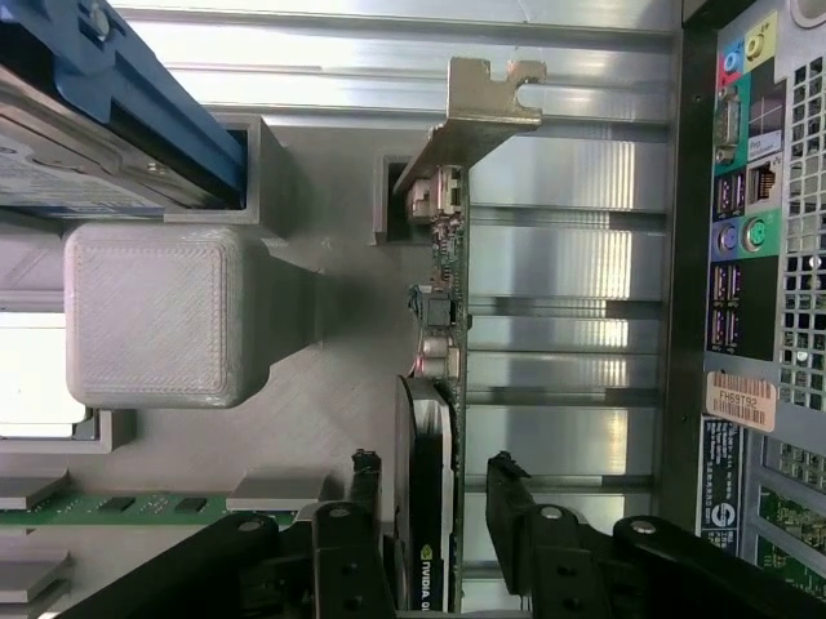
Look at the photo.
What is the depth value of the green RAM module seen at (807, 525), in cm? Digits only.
18

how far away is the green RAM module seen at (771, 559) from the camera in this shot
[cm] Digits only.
20

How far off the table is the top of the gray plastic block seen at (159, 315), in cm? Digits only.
14

